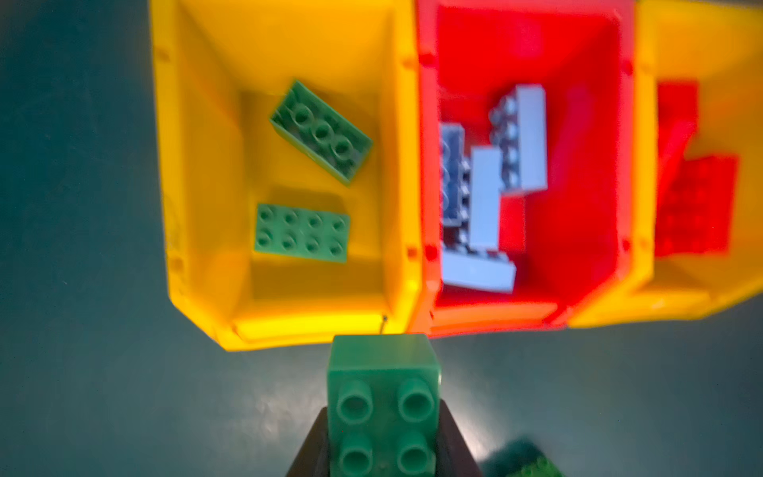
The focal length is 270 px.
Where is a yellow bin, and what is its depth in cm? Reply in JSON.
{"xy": [234, 50], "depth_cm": 15.7}
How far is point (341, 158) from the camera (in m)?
0.192
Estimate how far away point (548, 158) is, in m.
0.195
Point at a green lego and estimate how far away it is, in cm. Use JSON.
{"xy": [382, 368], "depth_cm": 7.0}
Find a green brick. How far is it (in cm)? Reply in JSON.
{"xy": [319, 131], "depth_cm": 18.8}
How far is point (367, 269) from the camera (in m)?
0.213
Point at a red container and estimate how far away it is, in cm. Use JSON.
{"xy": [494, 45], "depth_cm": 16.0}
